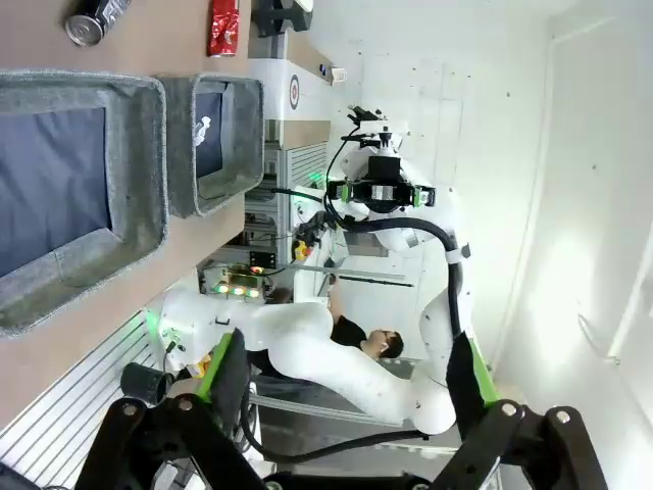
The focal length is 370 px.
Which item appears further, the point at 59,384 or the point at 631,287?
the point at 631,287

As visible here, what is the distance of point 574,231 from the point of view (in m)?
2.27

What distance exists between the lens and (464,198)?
309.0cm

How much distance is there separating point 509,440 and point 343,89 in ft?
10.50

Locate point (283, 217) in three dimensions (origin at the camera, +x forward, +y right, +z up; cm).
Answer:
(183.9, -23.3, 15.7)

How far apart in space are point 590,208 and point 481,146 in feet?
3.75

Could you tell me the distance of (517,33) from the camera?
8.122ft

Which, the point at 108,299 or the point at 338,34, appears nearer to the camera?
the point at 108,299

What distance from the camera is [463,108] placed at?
2824 mm

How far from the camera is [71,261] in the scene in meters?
0.37

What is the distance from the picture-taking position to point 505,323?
342.0 cm

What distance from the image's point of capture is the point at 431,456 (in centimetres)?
264.6

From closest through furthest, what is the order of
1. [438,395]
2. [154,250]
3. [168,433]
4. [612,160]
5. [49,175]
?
[168,433], [49,175], [154,250], [438,395], [612,160]

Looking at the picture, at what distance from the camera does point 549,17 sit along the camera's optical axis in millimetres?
2339

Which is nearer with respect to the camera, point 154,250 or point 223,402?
point 223,402

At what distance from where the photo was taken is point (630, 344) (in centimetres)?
148.7

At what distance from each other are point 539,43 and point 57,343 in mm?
3526

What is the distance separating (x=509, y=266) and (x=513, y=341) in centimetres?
71.7

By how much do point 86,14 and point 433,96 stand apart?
117.18 inches

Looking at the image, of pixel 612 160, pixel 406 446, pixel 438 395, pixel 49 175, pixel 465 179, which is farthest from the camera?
pixel 465 179

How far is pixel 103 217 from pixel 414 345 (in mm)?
3446

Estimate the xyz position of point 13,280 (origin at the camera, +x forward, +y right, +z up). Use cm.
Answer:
(28.3, -32.8, -3.2)

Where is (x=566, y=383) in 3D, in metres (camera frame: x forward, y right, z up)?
(2.086, 1.642, -0.927)
